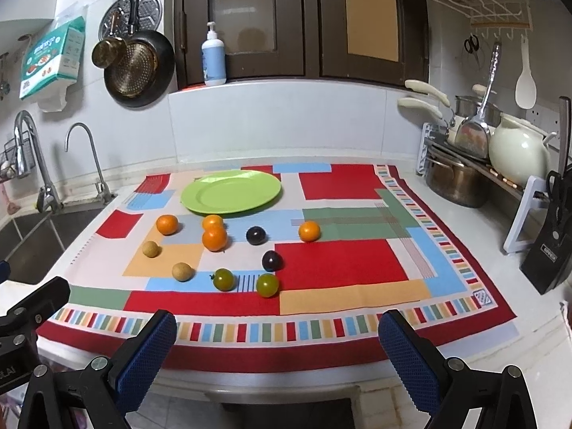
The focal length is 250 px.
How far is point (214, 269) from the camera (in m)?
0.34
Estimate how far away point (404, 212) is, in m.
0.46
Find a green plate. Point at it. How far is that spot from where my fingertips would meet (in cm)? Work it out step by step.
Where the fingertips would meet: at (279, 305), depth: about 12.9 cm
Green plate: at (228, 191), depth: about 54.3 cm
Forward = object depth - fingertip depth = 54.3 - 12.9 = 41.4 cm
Right of the fingertips: about -11.2 cm
Down from the fingertips: about -14.2 cm
Total distance = sqrt(forward^2 + right^2 + down^2) = sqrt(41.4^2 + (-11.2)^2 + (-14.2)^2) = 45.2 cm
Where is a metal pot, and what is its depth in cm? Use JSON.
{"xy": [450, 178], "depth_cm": 48.4}
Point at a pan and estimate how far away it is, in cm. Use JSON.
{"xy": [139, 77], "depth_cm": 45.3}
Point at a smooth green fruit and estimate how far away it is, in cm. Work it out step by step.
Location: (224, 277)
Edges: (215, 271), (232, 288)
Size in pixels = sqrt((232 - 215)^2 + (288 - 271)^2) = 24 px
Physical size: about 3.0 cm
Depth = focal length * physical size / size in pixels = 250 * 3.0 / 24 = 31.2 cm
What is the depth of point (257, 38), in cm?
51.6
